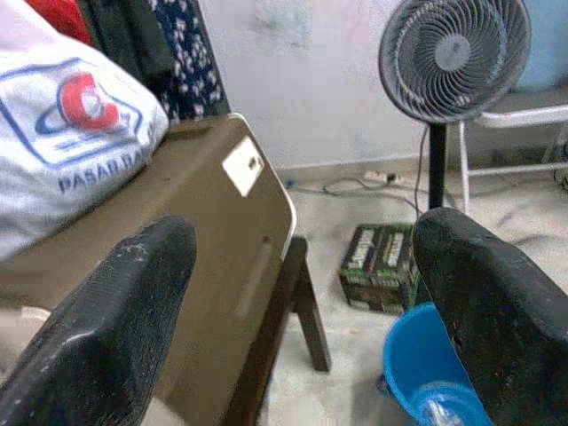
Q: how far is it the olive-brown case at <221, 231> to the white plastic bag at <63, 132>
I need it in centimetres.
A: About 19.6 cm
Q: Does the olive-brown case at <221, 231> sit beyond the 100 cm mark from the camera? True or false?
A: False
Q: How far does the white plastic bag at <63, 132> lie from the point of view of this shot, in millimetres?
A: About 375 mm
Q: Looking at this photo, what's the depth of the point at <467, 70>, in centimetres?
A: About 67.8 cm
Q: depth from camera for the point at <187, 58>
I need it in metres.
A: About 1.160 m
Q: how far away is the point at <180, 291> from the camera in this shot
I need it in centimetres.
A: About 9.3 cm
